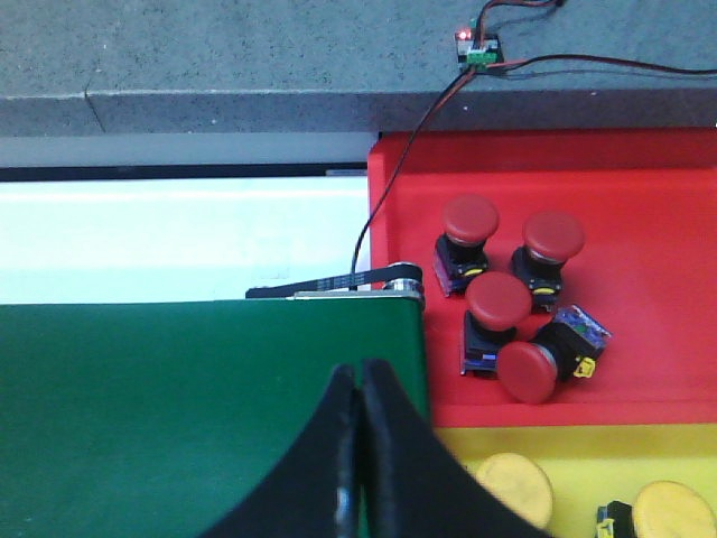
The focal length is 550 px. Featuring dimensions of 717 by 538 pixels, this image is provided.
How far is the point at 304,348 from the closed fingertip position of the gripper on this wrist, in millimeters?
203

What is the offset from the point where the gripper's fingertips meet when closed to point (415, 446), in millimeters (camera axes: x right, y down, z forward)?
(6, -4, -35)

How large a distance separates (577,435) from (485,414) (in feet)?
0.181

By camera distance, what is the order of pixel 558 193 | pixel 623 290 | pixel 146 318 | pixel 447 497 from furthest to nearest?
pixel 558 193, pixel 623 290, pixel 146 318, pixel 447 497

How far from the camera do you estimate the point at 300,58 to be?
43.8 centimetres

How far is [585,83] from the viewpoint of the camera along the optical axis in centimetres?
41.3

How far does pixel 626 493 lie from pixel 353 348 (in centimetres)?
18.5

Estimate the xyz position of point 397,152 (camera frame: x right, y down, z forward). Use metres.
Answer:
(0.036, -0.088, 0.470)

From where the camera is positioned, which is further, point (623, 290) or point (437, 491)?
point (623, 290)

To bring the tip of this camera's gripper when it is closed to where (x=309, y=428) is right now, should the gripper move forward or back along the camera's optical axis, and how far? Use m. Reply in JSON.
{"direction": "back", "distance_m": 0.029}

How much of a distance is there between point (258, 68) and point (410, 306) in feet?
0.752

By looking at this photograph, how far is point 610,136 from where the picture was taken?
1.500 feet

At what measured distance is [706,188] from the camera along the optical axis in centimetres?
47.5

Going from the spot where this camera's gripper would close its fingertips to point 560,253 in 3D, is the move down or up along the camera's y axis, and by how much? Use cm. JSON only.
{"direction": "up", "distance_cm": 3.3}

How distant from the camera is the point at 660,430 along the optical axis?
1.074 feet

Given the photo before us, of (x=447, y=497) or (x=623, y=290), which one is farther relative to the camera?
(x=623, y=290)

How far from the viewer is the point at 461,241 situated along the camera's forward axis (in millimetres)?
363

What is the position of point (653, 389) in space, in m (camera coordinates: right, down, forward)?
(0.197, 0.088, 0.368)

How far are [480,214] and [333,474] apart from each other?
12.08 inches

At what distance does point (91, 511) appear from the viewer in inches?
10.54

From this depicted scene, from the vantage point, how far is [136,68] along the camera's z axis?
43.2 cm

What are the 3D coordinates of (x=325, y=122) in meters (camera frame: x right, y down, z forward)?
(-0.023, -0.105, 0.436)

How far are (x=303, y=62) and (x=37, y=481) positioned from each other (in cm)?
33.0

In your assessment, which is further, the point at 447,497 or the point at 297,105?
the point at 297,105

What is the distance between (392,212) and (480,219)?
105 mm

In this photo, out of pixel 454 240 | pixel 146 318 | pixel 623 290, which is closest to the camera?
pixel 146 318

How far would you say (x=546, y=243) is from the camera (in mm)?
349
